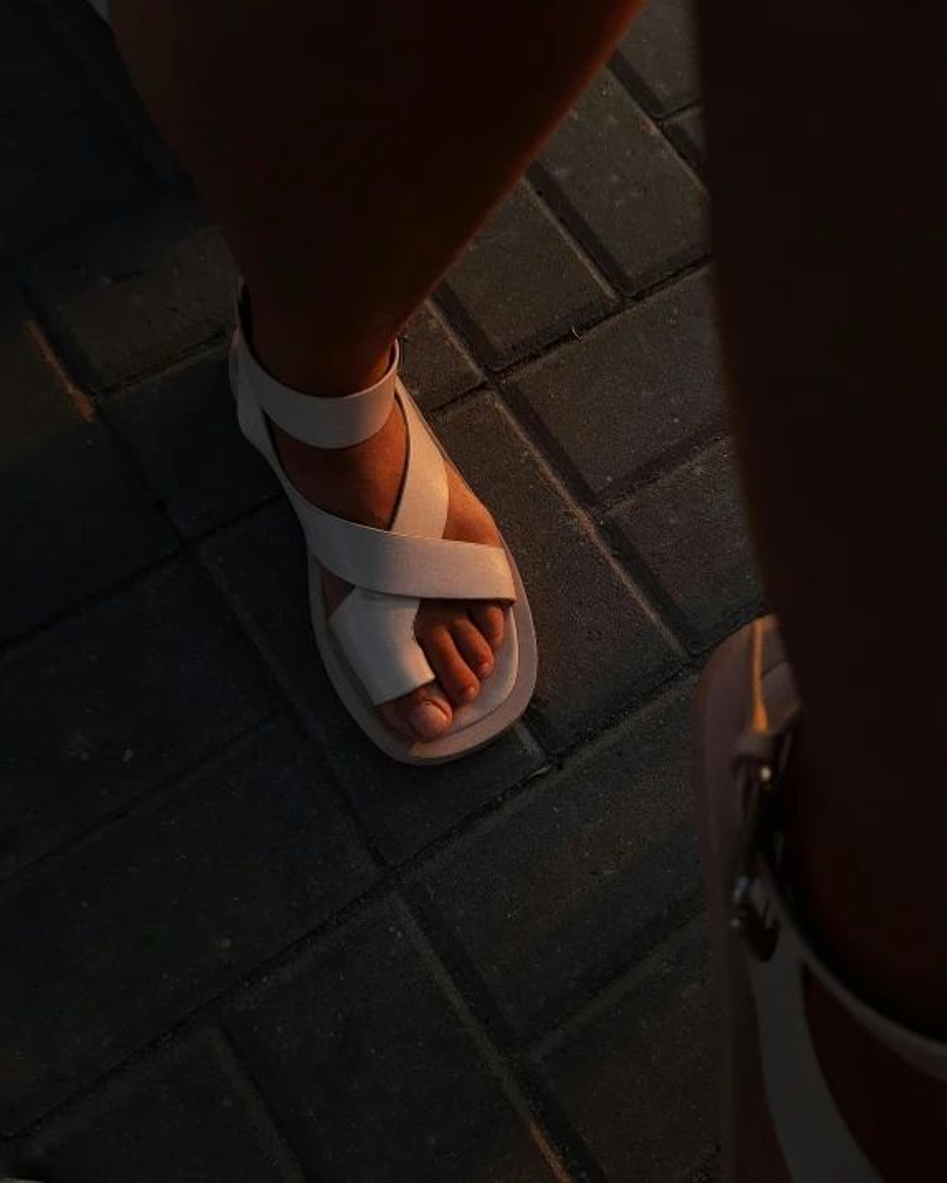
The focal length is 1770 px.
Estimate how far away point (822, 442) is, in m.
0.438
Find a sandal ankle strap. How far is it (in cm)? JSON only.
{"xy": [310, 406], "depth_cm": 73.3}
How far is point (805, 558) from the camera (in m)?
0.453
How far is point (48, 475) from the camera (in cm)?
83.2
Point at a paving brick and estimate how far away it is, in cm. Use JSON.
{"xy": [303, 675], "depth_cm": 80.4}
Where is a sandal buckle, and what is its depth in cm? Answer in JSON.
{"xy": [749, 862], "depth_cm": 52.1}
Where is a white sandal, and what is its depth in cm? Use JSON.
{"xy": [389, 565], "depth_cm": 78.0}
